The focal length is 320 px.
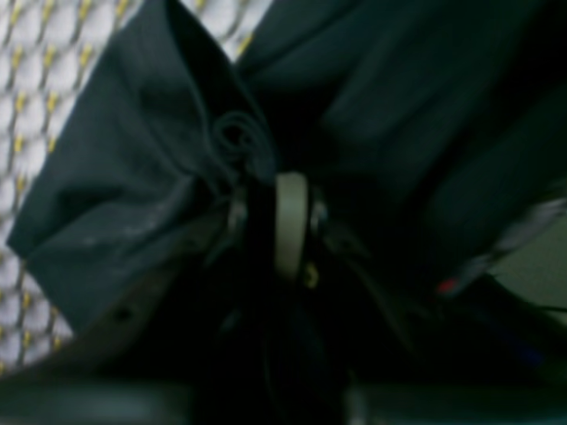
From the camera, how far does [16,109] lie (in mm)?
216

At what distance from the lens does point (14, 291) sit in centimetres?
22.8

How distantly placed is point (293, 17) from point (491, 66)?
8.6cm

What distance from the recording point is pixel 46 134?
0.212m

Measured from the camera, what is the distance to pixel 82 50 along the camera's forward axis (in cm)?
20.1

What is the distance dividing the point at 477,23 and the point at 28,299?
315mm

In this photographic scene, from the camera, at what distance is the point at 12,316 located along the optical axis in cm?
23.0

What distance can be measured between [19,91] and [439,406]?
0.949 feet

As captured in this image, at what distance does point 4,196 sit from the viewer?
22.4 centimetres

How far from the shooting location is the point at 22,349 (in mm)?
229

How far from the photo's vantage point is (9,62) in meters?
0.213

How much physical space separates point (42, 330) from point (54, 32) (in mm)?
208

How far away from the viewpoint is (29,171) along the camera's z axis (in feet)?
0.715

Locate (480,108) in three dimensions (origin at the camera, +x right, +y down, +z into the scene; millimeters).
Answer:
(83, -44, 139)

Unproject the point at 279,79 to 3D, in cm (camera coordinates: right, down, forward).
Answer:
(-0.2, -6.2, 15.0)

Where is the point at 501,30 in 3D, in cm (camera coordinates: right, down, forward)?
(8.7, -7.3, 13.1)
